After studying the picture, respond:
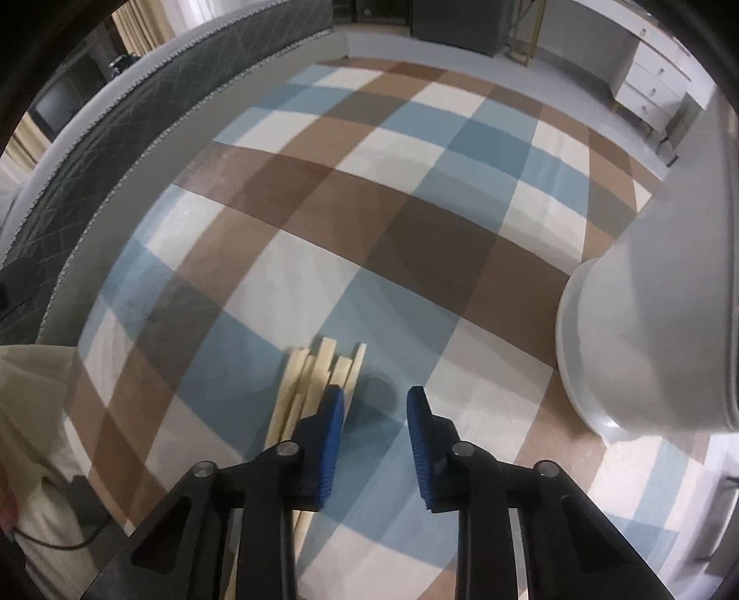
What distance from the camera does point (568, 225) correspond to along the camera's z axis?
6.51 inches

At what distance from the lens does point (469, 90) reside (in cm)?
22.7

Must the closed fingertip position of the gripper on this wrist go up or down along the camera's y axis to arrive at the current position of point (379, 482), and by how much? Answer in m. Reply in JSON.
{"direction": "down", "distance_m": 0.043}

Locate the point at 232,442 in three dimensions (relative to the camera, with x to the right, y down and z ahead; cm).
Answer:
(-8.0, 6.8, 13.4)

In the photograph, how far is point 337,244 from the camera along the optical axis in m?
0.17

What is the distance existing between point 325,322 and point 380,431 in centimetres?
6.4

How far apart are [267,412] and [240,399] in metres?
0.02

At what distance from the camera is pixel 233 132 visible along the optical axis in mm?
221

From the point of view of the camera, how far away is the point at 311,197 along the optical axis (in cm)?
18.0

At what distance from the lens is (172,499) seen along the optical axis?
51 mm

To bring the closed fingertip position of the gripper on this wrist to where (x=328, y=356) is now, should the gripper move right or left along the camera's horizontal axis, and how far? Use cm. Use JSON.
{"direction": "left", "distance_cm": 2.5}

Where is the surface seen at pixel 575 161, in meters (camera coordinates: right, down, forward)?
(0.188, -0.150, 0.189)

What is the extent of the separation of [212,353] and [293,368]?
0.06 m

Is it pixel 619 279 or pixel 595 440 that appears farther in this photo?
pixel 595 440

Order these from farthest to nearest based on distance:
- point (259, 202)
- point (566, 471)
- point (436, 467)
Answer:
point (259, 202) → point (566, 471) → point (436, 467)

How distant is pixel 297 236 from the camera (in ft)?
0.56

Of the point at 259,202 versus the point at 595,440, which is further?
the point at 259,202

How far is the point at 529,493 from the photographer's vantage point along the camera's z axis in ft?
0.21

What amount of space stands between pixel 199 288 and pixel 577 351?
0.22m

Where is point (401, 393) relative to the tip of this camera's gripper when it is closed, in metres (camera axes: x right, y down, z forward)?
(0.011, 0.000, 0.009)

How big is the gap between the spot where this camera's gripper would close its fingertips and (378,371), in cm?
1.7

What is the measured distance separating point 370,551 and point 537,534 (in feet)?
0.33

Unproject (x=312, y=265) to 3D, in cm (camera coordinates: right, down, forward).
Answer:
(-3.8, -3.3, 16.4)

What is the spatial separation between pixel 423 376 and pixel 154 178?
28.48 inches

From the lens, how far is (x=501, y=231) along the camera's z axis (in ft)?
0.54

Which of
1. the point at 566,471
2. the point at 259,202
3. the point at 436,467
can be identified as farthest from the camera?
the point at 259,202

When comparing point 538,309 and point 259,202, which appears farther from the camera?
point 259,202
